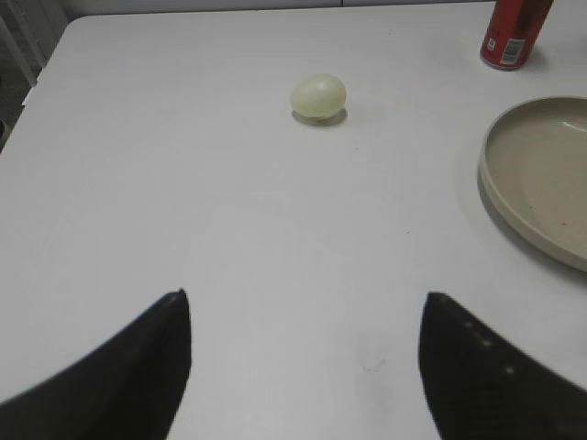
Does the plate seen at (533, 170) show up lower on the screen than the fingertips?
no
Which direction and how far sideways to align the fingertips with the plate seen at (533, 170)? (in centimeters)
right by 21.9
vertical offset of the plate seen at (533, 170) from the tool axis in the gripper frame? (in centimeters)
down by 4.6
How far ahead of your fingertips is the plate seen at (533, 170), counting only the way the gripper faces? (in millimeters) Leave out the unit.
311
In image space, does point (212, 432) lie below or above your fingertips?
below
